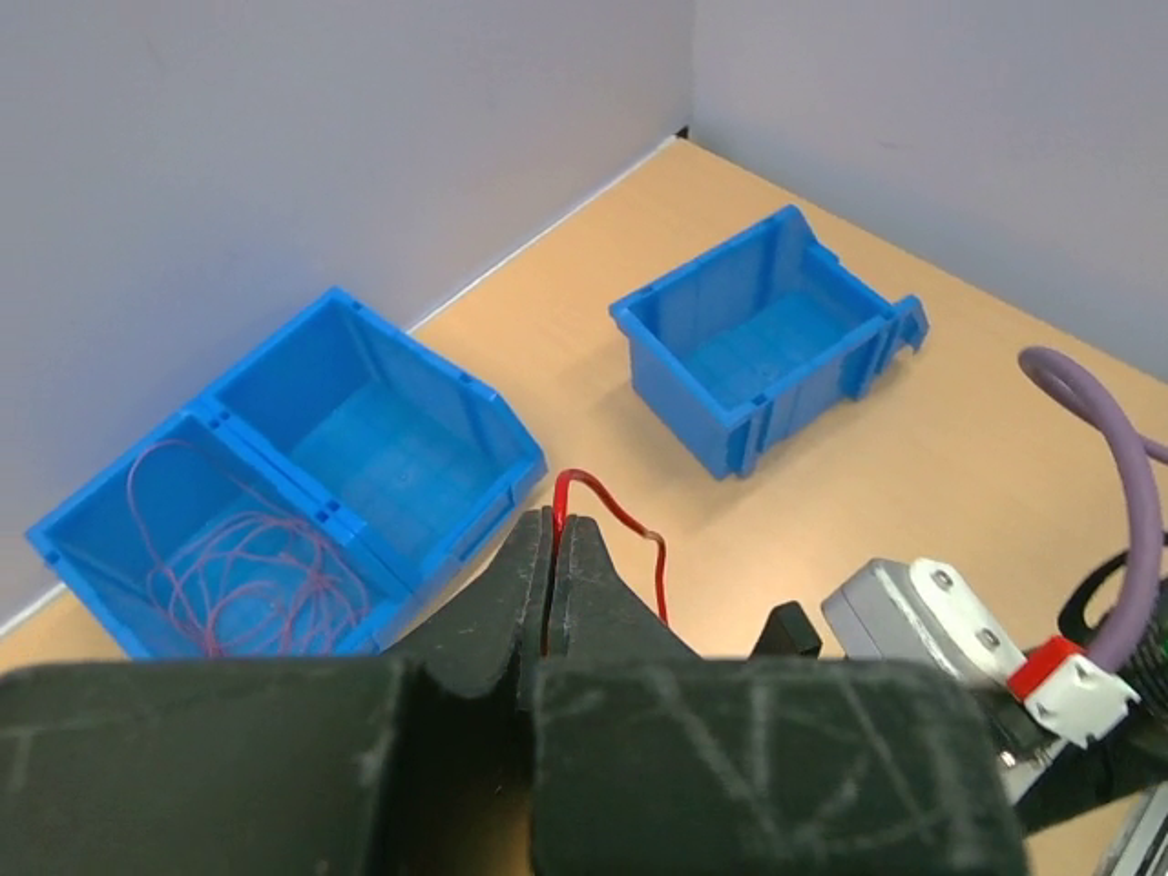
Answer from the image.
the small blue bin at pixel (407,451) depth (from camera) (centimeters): 66
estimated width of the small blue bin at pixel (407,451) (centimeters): 15
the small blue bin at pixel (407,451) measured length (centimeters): 25
